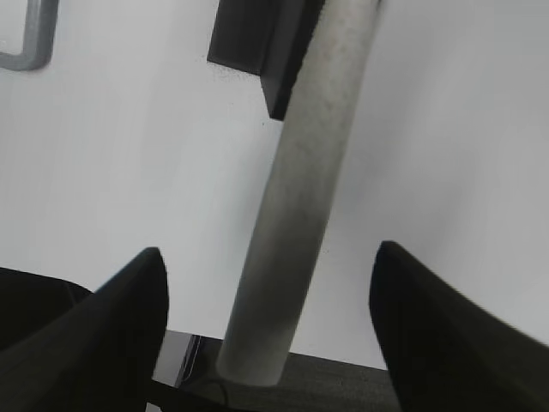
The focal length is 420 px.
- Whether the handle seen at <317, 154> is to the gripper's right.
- yes
